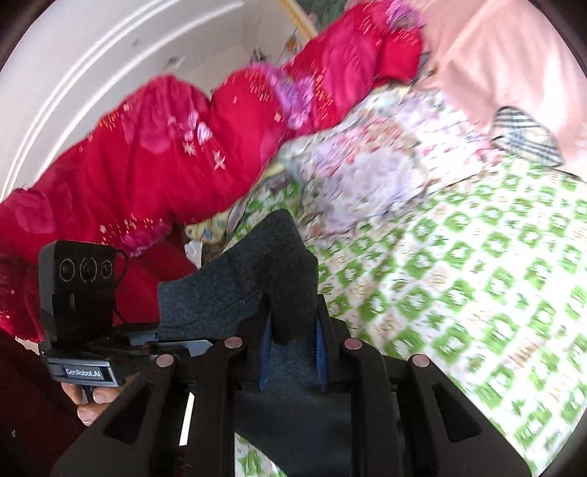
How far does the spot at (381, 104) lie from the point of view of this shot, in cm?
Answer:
The depth is 43.6 cm.
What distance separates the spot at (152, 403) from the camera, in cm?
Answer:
The camera is 4.6 cm from the spot at (152, 403).
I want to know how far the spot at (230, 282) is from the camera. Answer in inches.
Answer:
The spot at (230, 282) sits about 4.5 in away.
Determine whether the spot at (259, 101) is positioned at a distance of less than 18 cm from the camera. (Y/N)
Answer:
N
